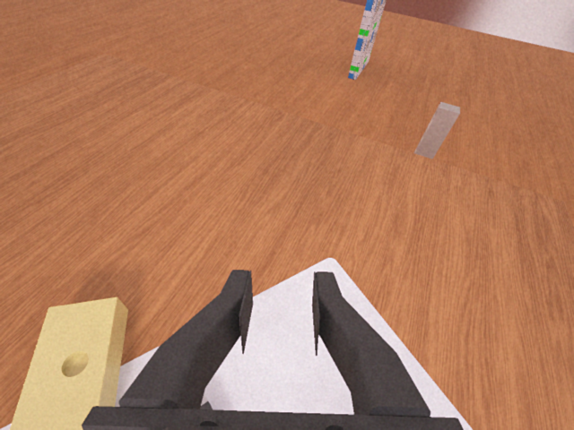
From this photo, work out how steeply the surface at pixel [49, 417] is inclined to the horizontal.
0°
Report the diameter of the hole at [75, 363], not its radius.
1.8 cm
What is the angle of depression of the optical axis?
49°
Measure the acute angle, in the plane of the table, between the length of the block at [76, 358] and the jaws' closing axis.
76°
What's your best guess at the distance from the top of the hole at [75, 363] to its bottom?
0.6 cm
